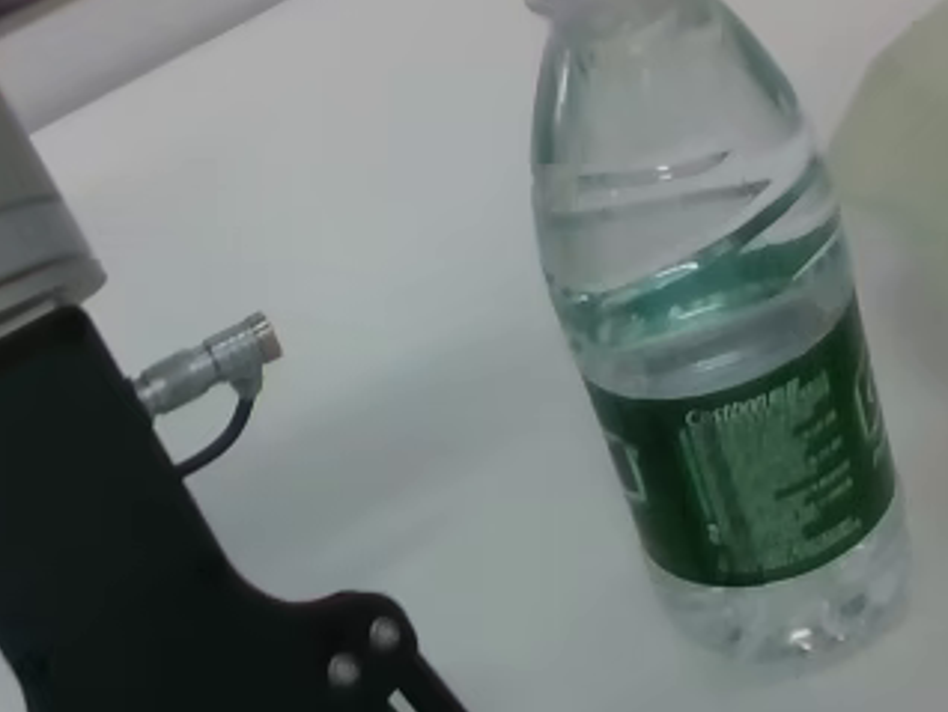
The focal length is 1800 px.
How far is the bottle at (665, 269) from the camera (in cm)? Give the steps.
Actual span ~ 5.8 cm
Opposite edges: (550, 294), (841, 232)
Span in the image = sqrt((841 - 550)**2 + (294 - 232)**2) = 298 px
Depth = focal length * actual span / span in the image = 1800 * 5.8 / 298 = 35.0 cm
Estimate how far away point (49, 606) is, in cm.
30.9
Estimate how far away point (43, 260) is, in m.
0.303
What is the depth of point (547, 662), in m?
0.443
